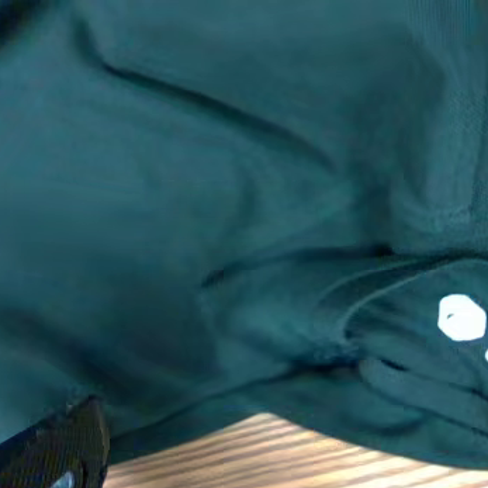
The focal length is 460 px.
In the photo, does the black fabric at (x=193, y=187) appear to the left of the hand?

Yes.

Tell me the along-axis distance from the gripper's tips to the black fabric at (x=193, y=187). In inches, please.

5.3

